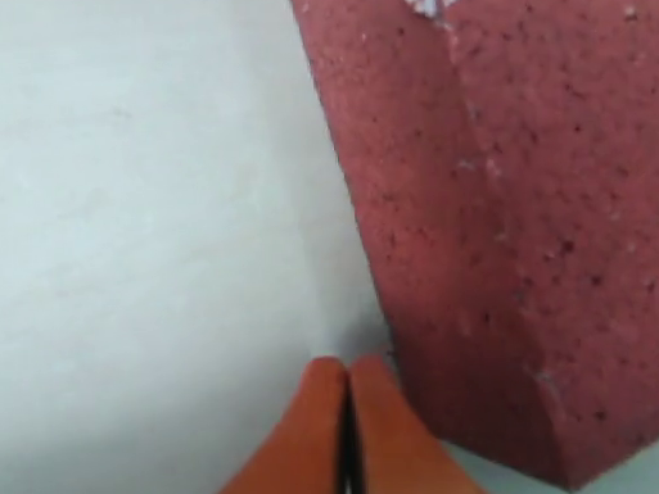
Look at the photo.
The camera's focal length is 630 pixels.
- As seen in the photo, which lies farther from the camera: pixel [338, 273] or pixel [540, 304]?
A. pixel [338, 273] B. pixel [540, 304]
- A
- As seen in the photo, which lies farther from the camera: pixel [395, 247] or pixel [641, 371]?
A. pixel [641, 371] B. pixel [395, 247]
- B
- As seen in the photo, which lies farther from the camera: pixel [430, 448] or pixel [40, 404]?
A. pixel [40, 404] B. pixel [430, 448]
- A
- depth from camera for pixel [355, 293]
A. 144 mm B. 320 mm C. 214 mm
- A
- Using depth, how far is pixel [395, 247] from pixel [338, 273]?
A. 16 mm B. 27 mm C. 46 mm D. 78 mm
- A
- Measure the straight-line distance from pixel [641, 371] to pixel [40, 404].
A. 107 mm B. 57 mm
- A
